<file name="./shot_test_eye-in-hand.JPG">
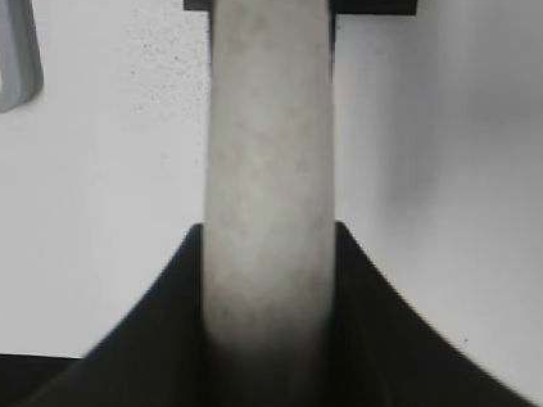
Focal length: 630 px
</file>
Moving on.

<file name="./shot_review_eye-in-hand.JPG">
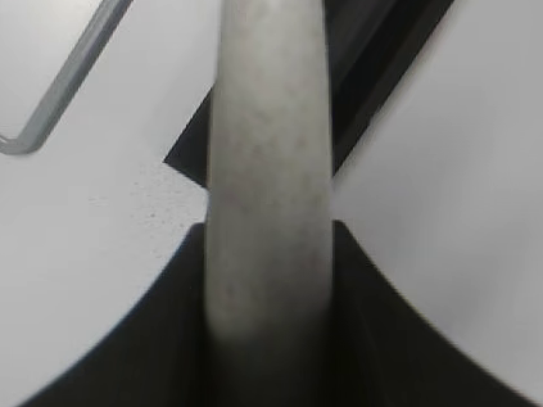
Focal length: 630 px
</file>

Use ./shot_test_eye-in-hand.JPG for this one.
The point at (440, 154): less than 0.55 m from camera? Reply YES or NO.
YES
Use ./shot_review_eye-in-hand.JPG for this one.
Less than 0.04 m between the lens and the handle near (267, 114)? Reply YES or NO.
NO
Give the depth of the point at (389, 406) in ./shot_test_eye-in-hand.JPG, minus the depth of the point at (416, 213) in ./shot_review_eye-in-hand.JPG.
-0.274 m
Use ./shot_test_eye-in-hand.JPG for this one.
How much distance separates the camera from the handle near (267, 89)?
Approximately 0.084 m
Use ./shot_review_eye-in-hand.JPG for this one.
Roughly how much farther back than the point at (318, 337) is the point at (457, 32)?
Approximately 0.223 m
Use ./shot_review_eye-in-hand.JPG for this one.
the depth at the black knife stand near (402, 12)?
Approximately 0.194 m
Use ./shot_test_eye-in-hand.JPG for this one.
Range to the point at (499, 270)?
Approximately 0.260 m
